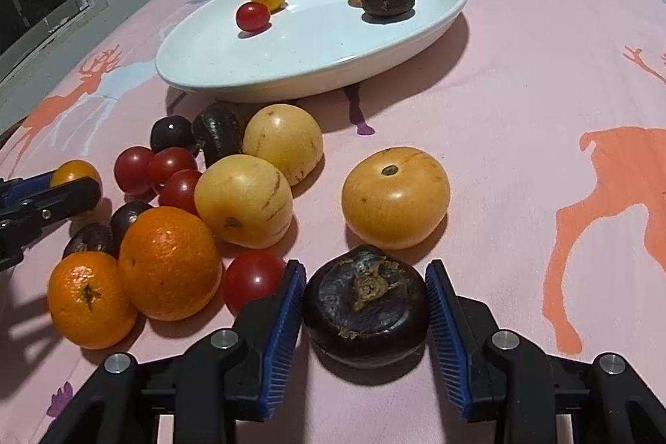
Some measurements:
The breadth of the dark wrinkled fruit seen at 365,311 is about 3.9 cm.
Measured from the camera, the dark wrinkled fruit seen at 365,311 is 10.4 cm away.
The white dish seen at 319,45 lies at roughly 26.5 cm from the camera.
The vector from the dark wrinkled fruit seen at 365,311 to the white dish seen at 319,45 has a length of 21.5 cm.
